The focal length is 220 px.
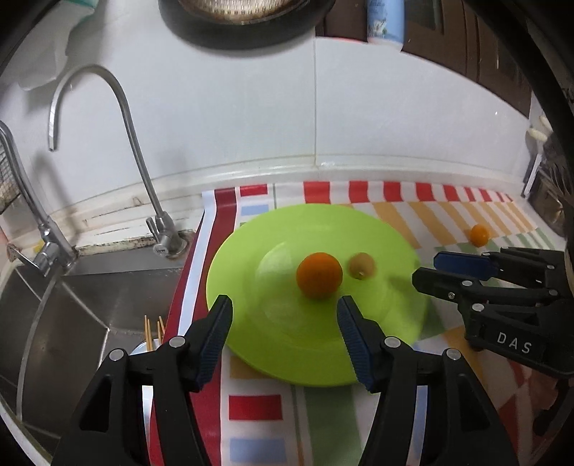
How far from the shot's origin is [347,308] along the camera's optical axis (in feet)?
0.338

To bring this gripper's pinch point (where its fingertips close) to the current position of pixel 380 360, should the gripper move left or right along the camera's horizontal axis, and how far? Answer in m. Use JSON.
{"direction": "right", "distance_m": 0.037}

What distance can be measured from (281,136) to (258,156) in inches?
1.79

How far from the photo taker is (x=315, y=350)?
0.157m

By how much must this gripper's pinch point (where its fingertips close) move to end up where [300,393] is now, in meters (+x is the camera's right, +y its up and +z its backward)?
(0.013, -0.080, -0.010)

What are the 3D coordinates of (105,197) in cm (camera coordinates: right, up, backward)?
(-33.1, 8.6, -30.3)

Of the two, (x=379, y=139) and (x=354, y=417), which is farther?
(x=379, y=139)

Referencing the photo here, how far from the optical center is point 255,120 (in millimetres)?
269

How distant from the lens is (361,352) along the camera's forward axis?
0.077m

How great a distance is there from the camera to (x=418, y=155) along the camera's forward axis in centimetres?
32.0

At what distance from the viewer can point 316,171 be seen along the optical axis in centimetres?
31.8

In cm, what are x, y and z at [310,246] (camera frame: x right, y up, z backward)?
(3.0, -0.3, -24.9)

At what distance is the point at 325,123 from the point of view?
0.923ft

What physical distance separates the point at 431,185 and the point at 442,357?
1.256 feet

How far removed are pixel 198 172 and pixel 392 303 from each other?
0.313 meters

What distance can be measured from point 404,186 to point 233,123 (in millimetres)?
295

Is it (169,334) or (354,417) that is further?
(169,334)

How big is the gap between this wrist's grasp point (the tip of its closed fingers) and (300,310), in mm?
67

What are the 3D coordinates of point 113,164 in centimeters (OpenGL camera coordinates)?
(-28.7, 13.2, -27.0)

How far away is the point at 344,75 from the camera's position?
0.751 ft

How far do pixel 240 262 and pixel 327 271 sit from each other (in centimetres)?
9.0

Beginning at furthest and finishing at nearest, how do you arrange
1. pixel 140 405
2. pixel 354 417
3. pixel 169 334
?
1. pixel 169 334
2. pixel 354 417
3. pixel 140 405

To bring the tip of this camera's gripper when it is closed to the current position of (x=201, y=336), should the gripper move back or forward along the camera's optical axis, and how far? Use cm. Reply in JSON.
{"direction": "back", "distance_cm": 4.8}

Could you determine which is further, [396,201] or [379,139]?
[396,201]

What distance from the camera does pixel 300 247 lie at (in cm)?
24.7

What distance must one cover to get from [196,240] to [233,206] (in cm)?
7.9

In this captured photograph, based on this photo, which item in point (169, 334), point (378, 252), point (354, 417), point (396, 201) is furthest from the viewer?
point (396, 201)
